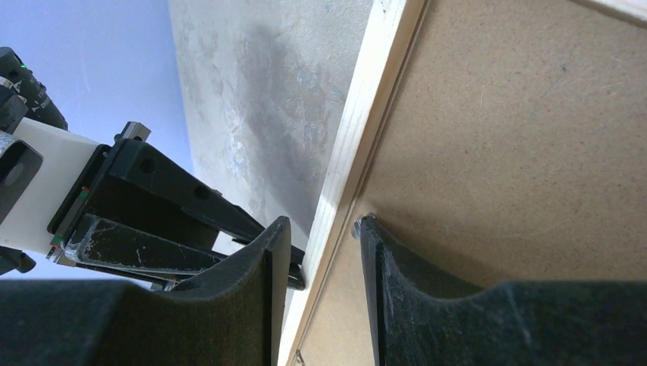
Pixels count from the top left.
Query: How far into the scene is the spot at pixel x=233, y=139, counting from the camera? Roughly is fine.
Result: 330 mm
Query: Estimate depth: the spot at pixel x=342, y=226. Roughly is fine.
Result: 181 mm
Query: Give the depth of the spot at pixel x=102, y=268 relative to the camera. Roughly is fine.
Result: 168 mm
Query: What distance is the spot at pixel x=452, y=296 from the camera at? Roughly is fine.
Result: 65 mm
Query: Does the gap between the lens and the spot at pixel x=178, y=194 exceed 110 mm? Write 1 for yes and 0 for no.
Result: 1
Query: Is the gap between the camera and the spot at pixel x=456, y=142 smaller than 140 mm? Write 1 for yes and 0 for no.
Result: 1
